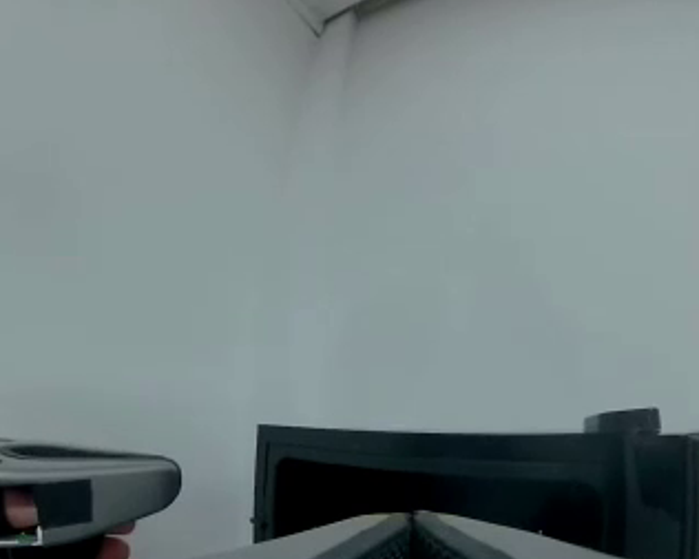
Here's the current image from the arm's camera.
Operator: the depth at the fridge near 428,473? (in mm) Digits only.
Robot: 246
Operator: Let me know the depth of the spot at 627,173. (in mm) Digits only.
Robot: 568
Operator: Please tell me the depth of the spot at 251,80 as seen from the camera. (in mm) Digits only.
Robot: 1072
